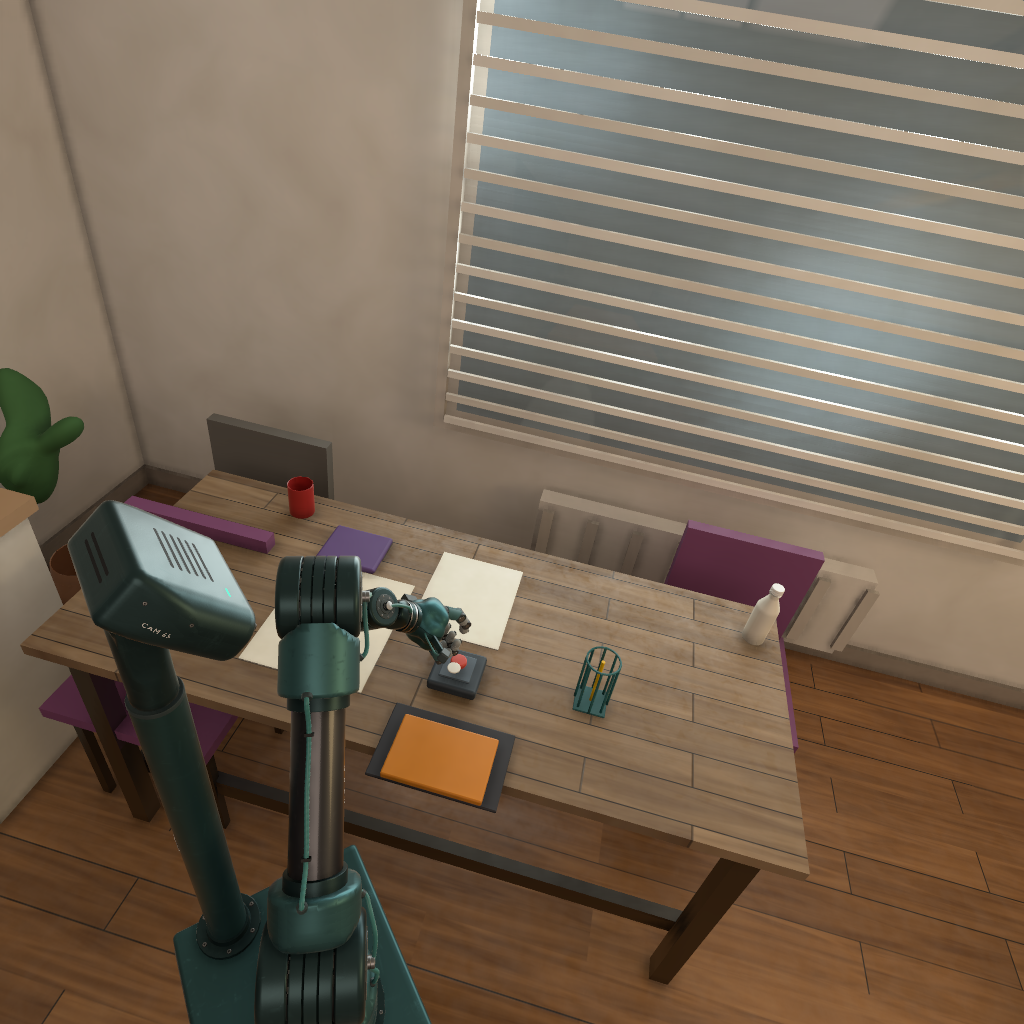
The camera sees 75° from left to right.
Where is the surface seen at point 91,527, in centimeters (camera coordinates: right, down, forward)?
(-35.1, 1.3, 55.0)

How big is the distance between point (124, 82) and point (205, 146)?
28.4 centimetres

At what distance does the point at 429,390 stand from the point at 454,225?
0.64 m

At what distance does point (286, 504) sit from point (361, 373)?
0.78m

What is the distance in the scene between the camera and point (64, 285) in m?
2.33

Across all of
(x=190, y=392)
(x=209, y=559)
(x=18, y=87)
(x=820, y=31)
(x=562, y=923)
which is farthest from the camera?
(x=190, y=392)

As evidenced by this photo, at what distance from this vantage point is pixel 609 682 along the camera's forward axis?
4.961 ft

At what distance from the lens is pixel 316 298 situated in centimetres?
231.2

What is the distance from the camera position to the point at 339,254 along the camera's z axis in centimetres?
220.0

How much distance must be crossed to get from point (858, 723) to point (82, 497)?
315.6cm

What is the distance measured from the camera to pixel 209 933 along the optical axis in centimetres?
96.8

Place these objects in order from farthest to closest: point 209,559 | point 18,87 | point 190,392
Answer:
point 190,392 → point 18,87 → point 209,559

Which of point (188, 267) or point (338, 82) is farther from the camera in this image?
point (188, 267)

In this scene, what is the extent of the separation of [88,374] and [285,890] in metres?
2.42

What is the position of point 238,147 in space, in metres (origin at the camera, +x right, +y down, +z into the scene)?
(-0.859, -1.145, 2.071)

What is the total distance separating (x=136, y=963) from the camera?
1.60 m

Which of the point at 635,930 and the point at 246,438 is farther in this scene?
the point at 246,438

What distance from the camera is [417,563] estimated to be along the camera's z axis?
173.6cm

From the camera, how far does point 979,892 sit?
79.79 inches

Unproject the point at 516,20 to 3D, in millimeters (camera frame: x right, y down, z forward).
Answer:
(11, -1197, 1606)

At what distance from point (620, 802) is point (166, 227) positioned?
2.32 metres

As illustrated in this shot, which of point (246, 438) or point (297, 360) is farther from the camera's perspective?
point (297, 360)

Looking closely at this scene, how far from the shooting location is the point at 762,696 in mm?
1540
